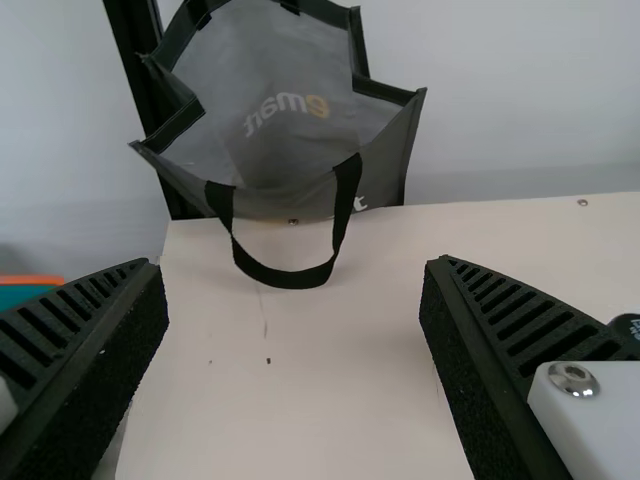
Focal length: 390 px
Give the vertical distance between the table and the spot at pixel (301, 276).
It's 1.9 in up.
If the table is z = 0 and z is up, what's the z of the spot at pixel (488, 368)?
Its height is 11.6 in.
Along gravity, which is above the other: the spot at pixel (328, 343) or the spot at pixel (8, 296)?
It's the spot at pixel (8, 296).
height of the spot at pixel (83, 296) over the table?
It's 11.3 in up.
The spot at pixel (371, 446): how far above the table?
Its height is 0.0 in.
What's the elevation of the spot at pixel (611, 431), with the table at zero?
Its height is 12.2 in.
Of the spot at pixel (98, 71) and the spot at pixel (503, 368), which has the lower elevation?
It's the spot at pixel (98, 71).
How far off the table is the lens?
The camera is at 14.5 in.
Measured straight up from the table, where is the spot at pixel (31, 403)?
It's 11.8 in up.
